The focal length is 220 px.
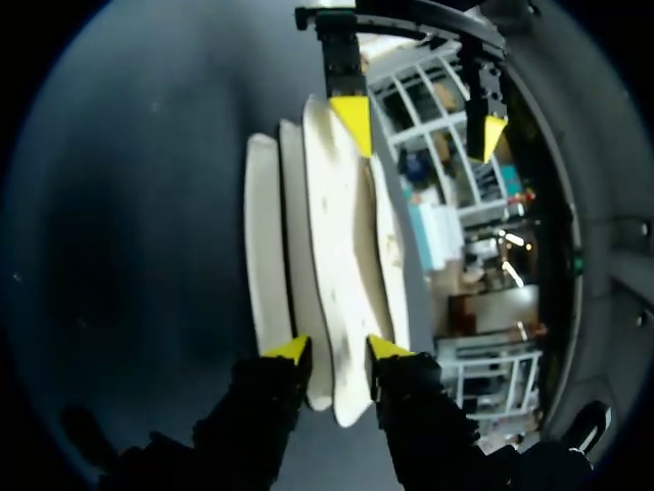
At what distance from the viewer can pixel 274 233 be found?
0.141 m

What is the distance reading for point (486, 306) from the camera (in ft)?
12.654

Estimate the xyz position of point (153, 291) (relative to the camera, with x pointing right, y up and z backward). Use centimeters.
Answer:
(-9.2, -1.8, -7.9)

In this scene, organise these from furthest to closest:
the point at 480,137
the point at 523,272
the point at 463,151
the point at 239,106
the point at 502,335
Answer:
the point at 523,272
the point at 502,335
the point at 463,151
the point at 239,106
the point at 480,137

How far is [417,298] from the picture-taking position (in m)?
0.399

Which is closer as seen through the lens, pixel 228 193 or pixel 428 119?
pixel 228 193

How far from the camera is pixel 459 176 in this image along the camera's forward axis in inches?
92.80

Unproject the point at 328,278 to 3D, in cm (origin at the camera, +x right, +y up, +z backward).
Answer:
(-0.4, -1.2, -10.7)

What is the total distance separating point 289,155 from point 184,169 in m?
0.078

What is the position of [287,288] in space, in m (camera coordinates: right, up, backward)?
(-0.032, -0.023, -0.139)

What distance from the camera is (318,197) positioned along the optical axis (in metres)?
0.110

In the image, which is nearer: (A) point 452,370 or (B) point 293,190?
(B) point 293,190

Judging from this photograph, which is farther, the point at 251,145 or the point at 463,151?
the point at 463,151

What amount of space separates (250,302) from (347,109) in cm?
12.7

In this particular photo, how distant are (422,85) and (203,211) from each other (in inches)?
158.71

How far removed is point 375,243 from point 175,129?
164 millimetres

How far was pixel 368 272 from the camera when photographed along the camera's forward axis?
0.145 metres

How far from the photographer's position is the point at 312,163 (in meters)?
0.109

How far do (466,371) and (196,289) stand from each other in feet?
12.035

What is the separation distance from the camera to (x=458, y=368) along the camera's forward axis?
8.882ft

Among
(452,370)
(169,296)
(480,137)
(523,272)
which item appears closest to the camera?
(169,296)

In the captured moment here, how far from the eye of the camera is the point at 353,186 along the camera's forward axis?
0.471 ft

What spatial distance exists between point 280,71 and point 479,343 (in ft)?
12.214
